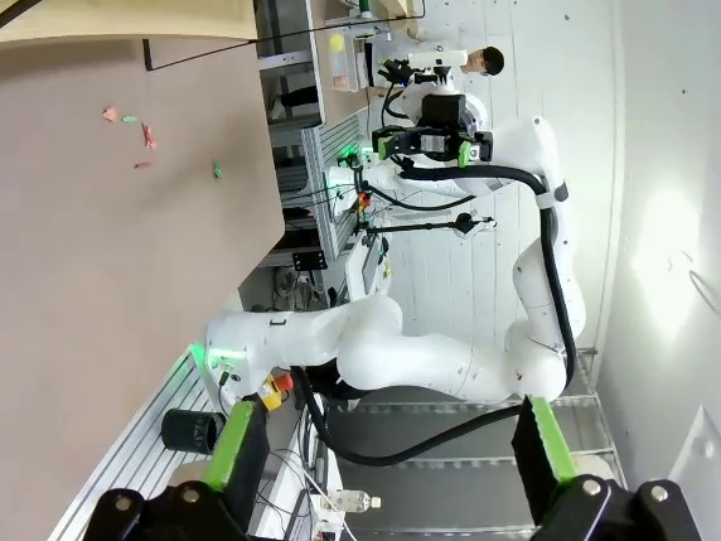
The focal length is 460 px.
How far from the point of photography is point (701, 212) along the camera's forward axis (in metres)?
2.029

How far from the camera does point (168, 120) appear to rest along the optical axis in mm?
576

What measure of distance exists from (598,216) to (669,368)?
4.709ft

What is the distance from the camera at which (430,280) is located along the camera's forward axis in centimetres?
397.3

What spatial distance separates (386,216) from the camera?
2.777 meters

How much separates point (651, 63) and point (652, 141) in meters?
0.535

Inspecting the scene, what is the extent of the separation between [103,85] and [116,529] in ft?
1.692

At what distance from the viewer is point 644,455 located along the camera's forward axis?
8.834 ft

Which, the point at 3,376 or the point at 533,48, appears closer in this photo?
the point at 3,376

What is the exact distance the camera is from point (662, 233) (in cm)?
254.7

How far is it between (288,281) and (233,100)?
171.9cm

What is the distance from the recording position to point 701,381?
2032mm

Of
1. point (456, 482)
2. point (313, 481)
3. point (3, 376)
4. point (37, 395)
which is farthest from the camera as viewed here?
point (456, 482)

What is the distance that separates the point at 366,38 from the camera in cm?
227.5

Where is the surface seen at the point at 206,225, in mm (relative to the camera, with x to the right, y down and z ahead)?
(-241, -71, 685)

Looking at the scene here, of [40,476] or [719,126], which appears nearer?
[40,476]

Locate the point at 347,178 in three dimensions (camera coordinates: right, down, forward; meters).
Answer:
(-0.058, -0.401, 1.965)

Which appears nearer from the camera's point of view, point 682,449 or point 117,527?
point 117,527

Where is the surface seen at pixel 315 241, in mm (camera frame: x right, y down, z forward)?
(-219, -142, 2226)

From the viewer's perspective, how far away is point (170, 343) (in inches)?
22.69

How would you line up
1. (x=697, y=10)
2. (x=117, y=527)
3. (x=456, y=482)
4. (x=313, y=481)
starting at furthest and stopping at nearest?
(x=456, y=482) > (x=697, y=10) > (x=313, y=481) > (x=117, y=527)

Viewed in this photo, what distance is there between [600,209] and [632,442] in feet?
6.165

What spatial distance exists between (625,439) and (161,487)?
3.571 m
